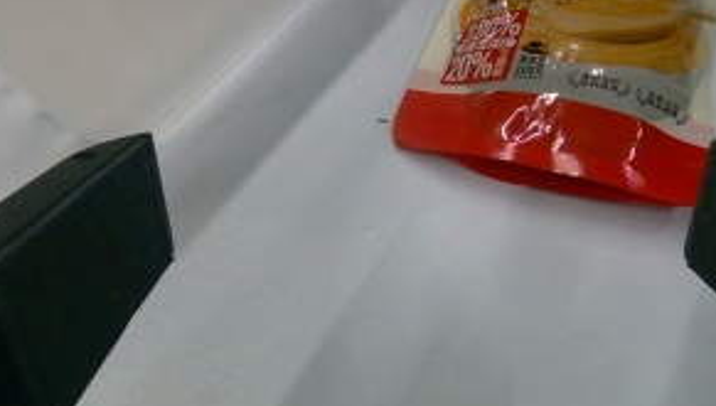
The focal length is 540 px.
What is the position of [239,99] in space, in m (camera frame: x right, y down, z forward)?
(-0.042, -0.037, 0.191)

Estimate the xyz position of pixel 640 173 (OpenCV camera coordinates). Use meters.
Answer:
(0.076, -0.008, 0.138)

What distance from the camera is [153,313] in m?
0.156

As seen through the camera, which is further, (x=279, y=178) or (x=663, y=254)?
(x=279, y=178)

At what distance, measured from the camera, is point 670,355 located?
0.128 m

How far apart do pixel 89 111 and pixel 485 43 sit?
126 mm

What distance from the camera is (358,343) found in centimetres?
14.3

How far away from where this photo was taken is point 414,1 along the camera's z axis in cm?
20.3

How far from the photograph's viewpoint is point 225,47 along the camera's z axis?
186 mm

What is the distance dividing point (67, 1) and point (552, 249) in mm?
143

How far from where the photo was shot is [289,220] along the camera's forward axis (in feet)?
0.537

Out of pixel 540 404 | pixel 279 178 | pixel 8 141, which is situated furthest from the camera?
pixel 8 141

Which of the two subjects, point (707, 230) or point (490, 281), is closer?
point (707, 230)

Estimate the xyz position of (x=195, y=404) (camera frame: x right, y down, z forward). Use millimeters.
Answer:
(-41, 51, 142)

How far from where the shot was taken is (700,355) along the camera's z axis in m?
0.127

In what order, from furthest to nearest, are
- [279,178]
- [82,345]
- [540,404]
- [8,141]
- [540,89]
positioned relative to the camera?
[8,141]
[279,178]
[540,89]
[540,404]
[82,345]

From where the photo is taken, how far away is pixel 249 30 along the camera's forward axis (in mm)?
193

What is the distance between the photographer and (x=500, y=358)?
0.135 metres

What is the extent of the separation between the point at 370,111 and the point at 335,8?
2.18 inches

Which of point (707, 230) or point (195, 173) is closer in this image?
point (707, 230)

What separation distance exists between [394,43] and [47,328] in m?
0.155

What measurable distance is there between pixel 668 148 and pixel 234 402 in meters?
0.132

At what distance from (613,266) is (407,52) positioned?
10.1 cm
